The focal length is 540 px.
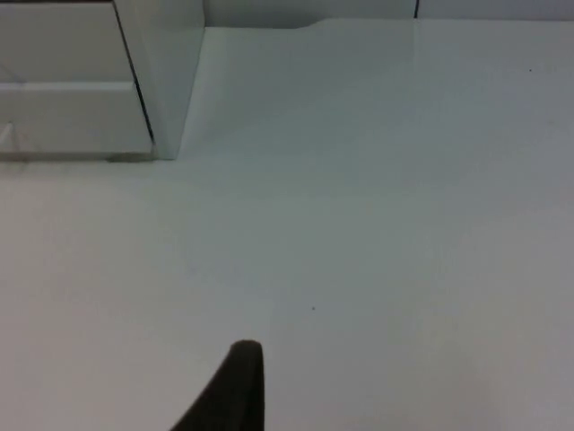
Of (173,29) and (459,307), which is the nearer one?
(459,307)

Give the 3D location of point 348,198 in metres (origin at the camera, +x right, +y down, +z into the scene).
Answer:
(0.059, -0.031, 0.517)

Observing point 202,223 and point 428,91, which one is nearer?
point 202,223

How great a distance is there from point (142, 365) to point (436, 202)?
295 millimetres

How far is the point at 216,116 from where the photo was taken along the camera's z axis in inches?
23.71

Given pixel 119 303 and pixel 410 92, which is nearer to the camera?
pixel 119 303

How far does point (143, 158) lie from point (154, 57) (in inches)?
4.48

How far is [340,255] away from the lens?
47.7 centimetres

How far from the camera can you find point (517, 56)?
645mm

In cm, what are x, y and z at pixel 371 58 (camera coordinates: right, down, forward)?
(10.2, -20.6, 65.5)

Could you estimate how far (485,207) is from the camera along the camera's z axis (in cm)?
50.3

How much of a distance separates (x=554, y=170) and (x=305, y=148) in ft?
0.792

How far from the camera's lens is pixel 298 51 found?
67.2 cm

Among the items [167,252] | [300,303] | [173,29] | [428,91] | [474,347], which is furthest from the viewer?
[428,91]

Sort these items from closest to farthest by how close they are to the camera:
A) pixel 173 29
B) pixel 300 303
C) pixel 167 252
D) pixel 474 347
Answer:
pixel 474 347 < pixel 300 303 < pixel 167 252 < pixel 173 29

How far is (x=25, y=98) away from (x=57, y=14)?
94mm

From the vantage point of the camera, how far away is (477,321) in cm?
43.2

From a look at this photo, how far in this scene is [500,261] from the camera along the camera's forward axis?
0.466m

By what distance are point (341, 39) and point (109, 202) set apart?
1.159ft

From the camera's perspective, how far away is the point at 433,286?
17.82 inches

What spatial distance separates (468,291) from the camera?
1.473 ft

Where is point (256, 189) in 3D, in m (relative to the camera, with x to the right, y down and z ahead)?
(-0.028, -0.040, 0.530)

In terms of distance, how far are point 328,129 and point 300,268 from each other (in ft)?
0.595
